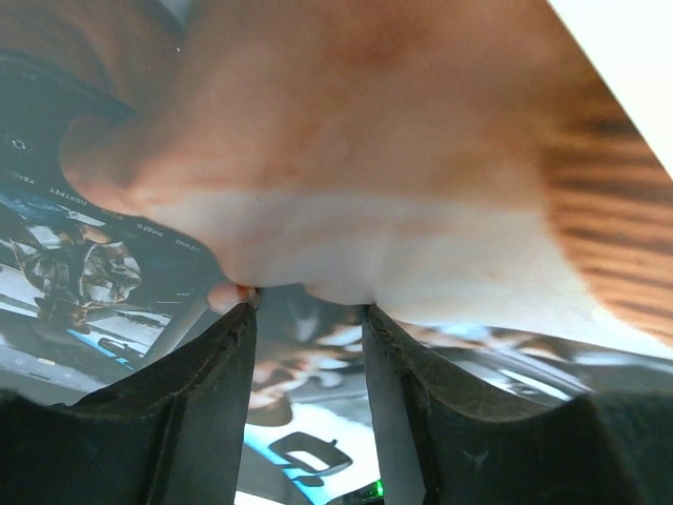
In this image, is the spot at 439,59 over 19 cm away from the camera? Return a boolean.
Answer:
false
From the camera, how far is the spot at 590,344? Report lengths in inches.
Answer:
roughly 6.5 in
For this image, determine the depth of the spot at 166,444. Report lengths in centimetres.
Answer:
roughly 6.0 cm
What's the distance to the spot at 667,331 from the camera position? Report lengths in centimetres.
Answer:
roughly 15.8 cm
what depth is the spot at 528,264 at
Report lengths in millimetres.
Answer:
roughly 135 mm
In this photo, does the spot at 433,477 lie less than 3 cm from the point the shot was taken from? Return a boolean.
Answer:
false
